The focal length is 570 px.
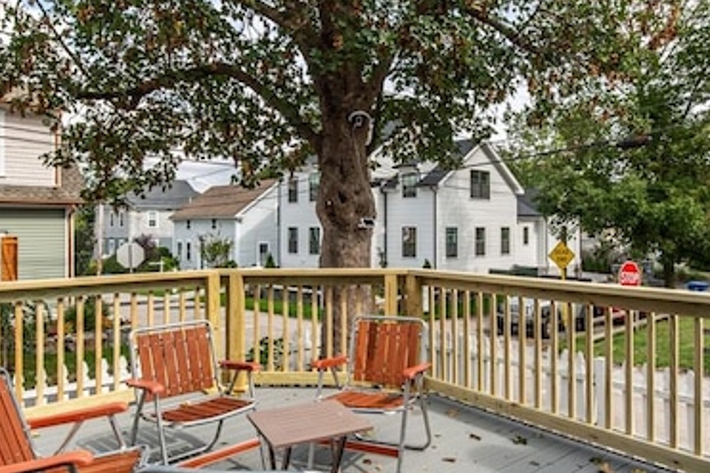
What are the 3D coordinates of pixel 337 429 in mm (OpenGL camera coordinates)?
(-75, -903, -2720)

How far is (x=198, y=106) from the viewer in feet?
25.1

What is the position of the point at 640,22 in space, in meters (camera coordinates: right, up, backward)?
(3.36, 2.52, -6.52)

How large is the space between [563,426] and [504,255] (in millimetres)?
21421

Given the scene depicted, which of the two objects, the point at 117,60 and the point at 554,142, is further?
the point at 554,142

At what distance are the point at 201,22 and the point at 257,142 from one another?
2.60 meters

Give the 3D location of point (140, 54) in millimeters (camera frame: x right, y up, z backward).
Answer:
(-2404, 2056, -6580)

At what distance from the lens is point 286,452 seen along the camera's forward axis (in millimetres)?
2860

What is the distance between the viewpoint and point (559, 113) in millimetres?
7919

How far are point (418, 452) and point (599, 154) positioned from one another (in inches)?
560

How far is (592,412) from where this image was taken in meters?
3.62

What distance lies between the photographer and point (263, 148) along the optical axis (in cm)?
804

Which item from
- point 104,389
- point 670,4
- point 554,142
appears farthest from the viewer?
point 554,142

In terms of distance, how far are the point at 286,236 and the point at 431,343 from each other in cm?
2110

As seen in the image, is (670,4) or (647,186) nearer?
(670,4)

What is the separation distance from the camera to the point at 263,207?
27.2 metres

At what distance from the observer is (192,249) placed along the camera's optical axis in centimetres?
2961

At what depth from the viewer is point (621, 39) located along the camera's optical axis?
636cm

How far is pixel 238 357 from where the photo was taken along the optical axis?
5.14 meters

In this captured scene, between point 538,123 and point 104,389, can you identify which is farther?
point 538,123

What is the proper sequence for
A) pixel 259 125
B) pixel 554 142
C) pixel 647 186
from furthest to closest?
pixel 554 142 → pixel 647 186 → pixel 259 125

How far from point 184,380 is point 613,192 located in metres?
13.8

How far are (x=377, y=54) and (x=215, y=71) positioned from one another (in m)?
2.10
